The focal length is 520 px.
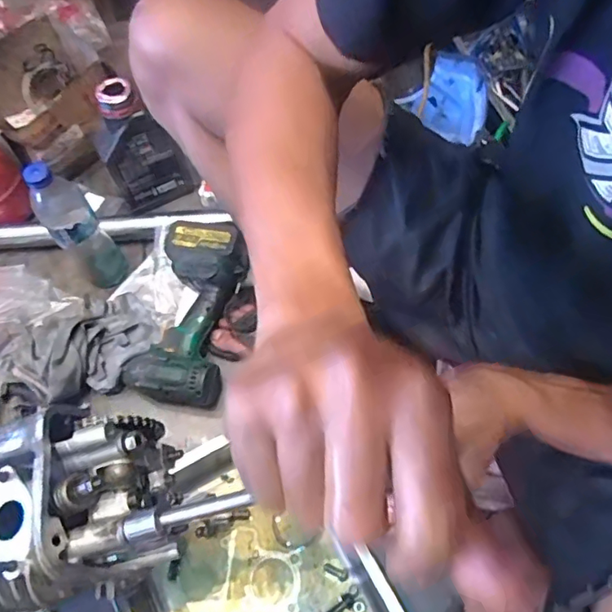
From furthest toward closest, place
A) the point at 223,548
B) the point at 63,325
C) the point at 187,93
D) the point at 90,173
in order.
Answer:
the point at 90,173, the point at 63,325, the point at 223,548, the point at 187,93

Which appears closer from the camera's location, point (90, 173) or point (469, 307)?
point (469, 307)

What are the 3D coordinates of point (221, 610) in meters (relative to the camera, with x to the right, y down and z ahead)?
(-0.098, 0.354, 0.588)

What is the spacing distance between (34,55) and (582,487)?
1040 millimetres

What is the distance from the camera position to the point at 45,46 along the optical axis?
36.07 inches

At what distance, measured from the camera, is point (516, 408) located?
30.2cm

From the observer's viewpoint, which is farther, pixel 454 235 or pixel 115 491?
pixel 454 235

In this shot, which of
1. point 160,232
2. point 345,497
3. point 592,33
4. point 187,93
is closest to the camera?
point 345,497

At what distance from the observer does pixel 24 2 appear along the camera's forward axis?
1.012 m

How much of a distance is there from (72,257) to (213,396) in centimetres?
34.0

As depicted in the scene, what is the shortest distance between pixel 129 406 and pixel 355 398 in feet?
2.083

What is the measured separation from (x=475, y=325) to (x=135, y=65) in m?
0.378

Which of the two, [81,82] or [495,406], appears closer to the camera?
[495,406]

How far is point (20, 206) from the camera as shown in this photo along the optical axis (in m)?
0.846

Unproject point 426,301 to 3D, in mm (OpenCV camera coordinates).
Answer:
(113, -3, 484)

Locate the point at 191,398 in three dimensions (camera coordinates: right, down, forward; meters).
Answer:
(-0.147, 0.120, 0.662)

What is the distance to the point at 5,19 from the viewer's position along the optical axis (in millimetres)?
991

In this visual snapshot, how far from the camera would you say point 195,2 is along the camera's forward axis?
428mm

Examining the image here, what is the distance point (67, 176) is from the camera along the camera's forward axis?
880 millimetres

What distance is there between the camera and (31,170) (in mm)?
616

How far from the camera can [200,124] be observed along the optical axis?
0.458 m

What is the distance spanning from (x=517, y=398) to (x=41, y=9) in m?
1.172

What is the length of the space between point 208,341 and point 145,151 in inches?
11.94
